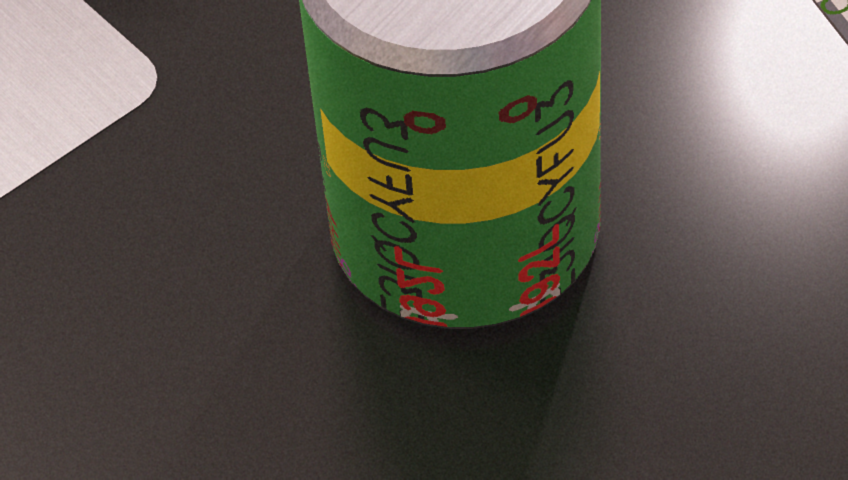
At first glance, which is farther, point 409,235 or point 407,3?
point 409,235

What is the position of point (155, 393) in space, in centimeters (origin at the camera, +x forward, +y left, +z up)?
(67.1, 7.1, -4.0)

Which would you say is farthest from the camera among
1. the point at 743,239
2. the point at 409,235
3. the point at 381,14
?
the point at 743,239

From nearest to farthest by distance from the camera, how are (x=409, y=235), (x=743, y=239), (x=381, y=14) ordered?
(x=381, y=14) < (x=409, y=235) < (x=743, y=239)

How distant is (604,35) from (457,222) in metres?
0.124

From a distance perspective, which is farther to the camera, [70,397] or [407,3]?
[70,397]

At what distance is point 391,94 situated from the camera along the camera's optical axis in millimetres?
603

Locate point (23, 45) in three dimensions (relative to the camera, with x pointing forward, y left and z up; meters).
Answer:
(0.749, 0.118, 0.057)

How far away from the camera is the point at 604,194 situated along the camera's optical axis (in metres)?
0.704

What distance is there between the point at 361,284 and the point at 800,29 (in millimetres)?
157

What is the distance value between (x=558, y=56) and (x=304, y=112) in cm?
14.1

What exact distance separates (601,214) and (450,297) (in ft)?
0.197

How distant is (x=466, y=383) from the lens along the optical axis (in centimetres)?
66.8

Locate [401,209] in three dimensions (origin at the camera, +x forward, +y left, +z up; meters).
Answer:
(0.638, 0.006, 0.008)

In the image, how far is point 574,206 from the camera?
655mm

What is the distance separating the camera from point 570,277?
677 mm

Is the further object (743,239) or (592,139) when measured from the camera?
(743,239)

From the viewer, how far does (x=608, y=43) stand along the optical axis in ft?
2.422

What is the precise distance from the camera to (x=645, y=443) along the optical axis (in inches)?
25.74

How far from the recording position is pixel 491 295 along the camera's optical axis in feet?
2.175

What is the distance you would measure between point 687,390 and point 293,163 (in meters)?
0.133

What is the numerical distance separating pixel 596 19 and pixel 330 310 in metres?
0.120

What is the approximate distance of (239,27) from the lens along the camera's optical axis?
750mm
